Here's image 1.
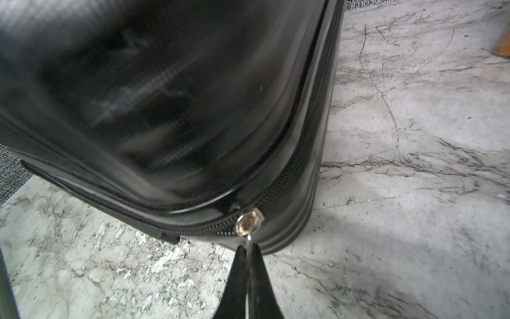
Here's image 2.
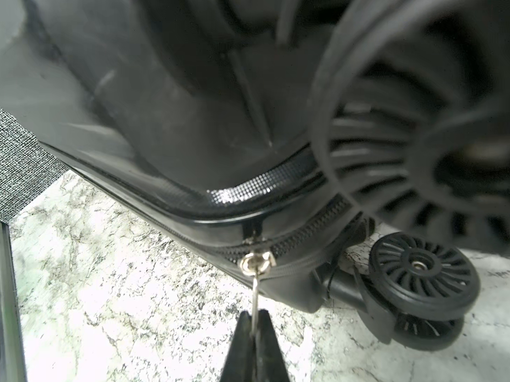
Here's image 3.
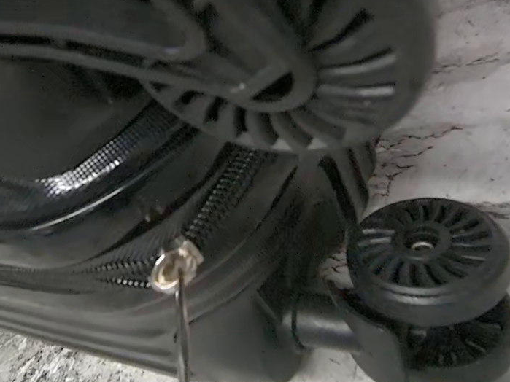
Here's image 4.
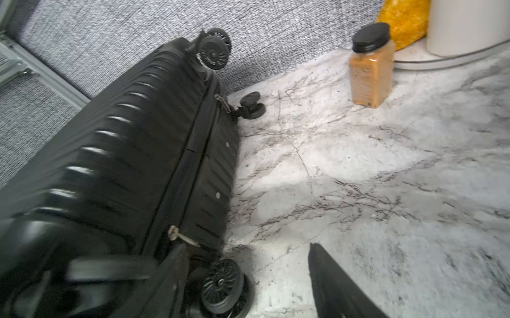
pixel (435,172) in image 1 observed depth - 172 mm
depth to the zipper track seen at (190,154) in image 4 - 243 mm
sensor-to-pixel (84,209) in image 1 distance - 336 mm
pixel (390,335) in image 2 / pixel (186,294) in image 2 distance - 182 mm
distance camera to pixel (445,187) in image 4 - 195 mm
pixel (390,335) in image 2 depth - 138 mm
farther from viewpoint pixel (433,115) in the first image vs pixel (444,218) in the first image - Pixel (433,115) in the first image
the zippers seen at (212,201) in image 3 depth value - 132 mm
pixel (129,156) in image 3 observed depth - 111 mm
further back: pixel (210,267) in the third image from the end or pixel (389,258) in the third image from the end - Pixel (210,267) in the third image from the end
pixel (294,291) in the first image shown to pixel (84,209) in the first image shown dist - 393 mm
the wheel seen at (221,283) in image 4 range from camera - 212 mm
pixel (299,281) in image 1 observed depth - 162 mm
